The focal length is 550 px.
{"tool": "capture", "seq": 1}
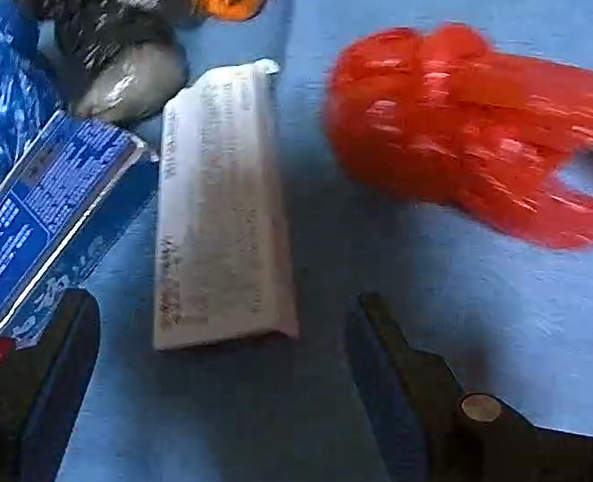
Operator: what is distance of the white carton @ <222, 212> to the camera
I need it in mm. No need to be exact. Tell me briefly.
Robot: I'd say 179mm.
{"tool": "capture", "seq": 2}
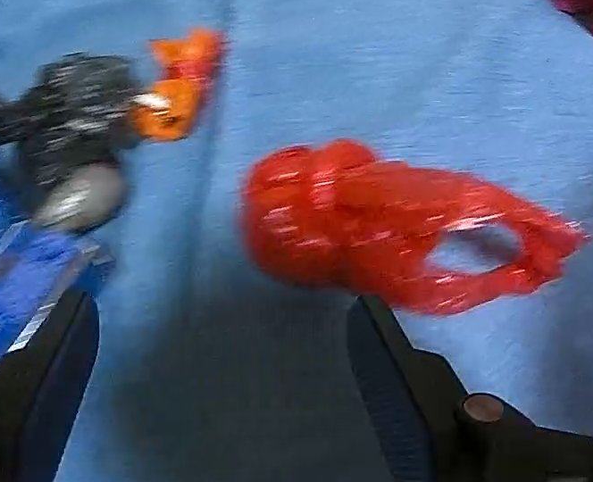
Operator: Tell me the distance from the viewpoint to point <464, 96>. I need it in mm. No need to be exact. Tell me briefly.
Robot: Roughly 262mm.
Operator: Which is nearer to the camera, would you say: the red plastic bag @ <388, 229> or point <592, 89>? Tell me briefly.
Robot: The red plastic bag @ <388, 229>, it seems.
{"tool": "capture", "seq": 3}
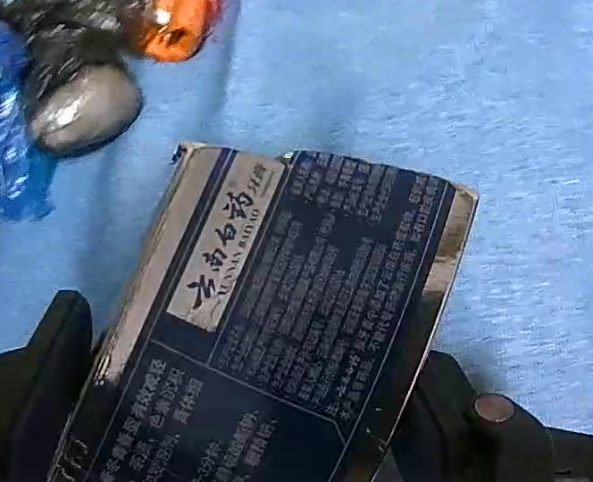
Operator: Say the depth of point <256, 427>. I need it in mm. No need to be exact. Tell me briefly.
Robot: Estimated at 91mm.
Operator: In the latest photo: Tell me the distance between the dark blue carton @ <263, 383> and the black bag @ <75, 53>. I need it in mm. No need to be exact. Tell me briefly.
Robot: I get 186mm.
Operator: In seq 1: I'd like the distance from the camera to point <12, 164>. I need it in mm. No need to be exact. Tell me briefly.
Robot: 222mm, roughly.
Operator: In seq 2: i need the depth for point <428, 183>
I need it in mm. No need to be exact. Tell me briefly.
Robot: It's about 172mm away.
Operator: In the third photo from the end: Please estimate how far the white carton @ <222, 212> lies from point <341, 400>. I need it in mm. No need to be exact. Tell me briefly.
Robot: Roughly 71mm in a straight line.
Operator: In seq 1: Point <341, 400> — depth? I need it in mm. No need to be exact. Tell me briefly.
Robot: About 164mm.
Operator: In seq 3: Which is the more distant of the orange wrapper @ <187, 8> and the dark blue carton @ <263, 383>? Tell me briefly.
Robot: the orange wrapper
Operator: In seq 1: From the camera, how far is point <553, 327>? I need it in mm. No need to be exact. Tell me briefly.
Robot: Close to 156mm.
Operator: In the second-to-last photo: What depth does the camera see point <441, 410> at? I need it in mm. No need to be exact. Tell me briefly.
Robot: Close to 87mm.
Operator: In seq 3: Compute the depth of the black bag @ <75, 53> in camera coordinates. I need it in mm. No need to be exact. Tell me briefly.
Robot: I'd say 216mm.
